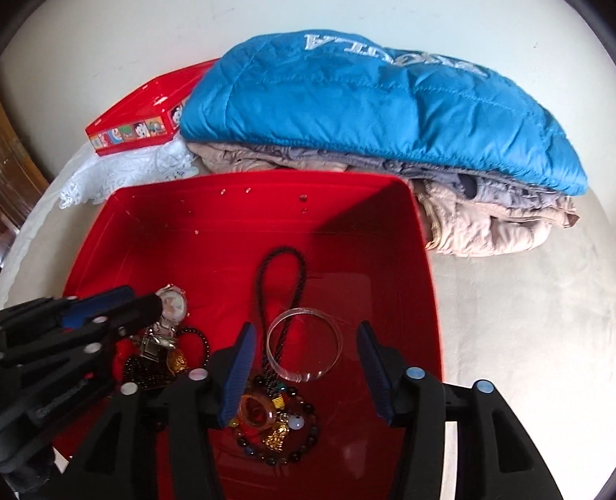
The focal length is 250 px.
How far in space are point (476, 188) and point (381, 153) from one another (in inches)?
3.65

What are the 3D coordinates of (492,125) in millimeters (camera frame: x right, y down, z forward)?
(159, -110, 147)

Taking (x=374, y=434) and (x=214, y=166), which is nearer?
(x=374, y=434)

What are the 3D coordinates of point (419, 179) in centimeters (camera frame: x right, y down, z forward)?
(10.2, -6.6, 20.4)

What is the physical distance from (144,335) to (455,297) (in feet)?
0.815

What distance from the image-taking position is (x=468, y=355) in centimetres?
14.5

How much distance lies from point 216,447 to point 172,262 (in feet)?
0.535

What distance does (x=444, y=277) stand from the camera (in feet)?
0.593

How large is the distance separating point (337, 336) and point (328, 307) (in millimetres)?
22

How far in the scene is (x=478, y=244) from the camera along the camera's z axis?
0.582 ft

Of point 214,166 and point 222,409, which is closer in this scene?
point 222,409

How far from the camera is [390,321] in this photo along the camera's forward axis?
0.163 metres

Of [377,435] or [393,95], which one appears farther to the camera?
[393,95]

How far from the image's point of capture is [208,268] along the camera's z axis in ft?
0.649

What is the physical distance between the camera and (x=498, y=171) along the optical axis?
0.553ft

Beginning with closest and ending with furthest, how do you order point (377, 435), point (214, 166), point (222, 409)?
point (222, 409) → point (377, 435) → point (214, 166)

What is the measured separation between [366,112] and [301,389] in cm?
21.7

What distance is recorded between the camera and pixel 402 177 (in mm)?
208

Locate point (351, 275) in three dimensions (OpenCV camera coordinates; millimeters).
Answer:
(34, 19, 186)

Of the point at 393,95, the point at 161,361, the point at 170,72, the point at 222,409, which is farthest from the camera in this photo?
the point at 170,72

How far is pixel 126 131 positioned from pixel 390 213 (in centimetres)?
38.8

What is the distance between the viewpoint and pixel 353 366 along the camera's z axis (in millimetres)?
150

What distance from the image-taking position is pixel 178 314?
168 mm
